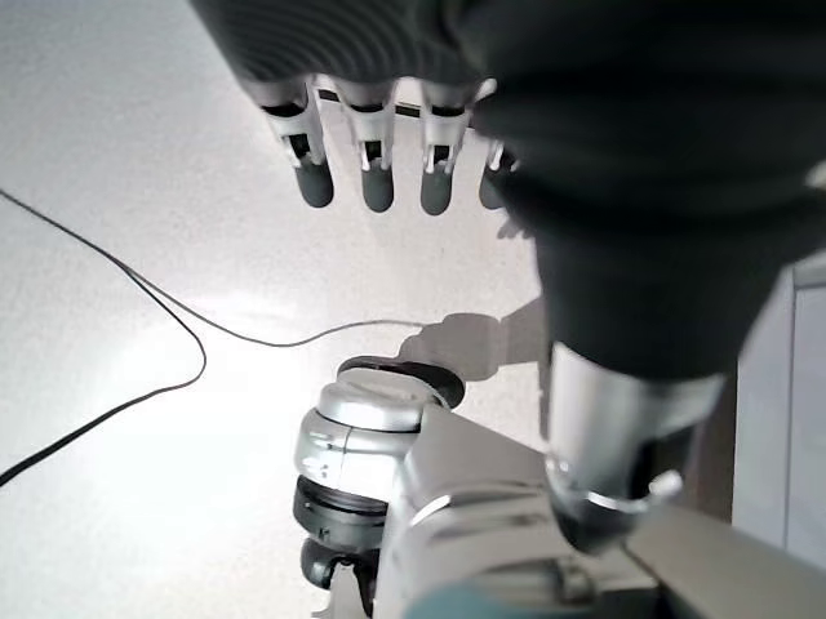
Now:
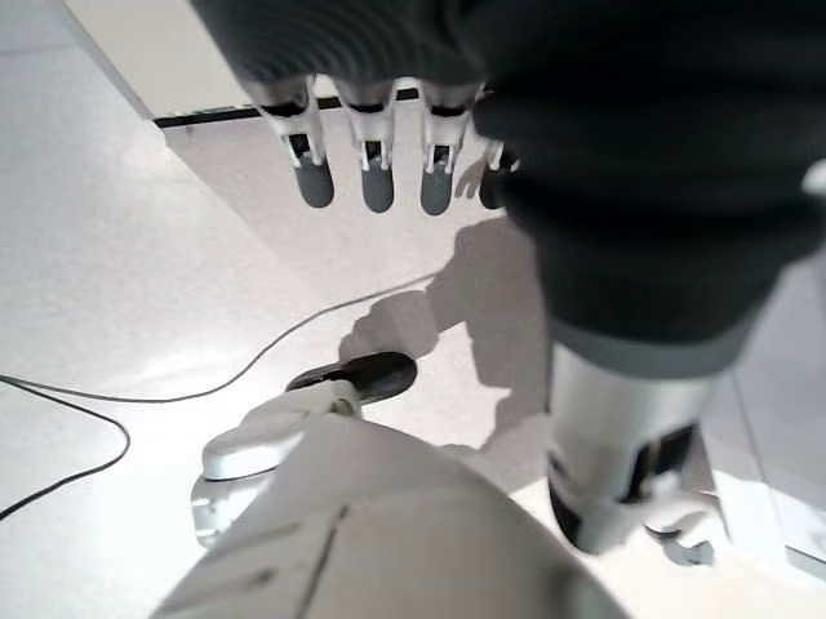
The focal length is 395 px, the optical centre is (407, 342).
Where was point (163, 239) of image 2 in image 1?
[291, 195]
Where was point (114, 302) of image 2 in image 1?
[231, 234]
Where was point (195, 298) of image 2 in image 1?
[298, 255]
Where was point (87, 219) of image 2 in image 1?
[235, 157]
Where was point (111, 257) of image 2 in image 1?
[243, 196]
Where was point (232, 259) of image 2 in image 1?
[342, 233]
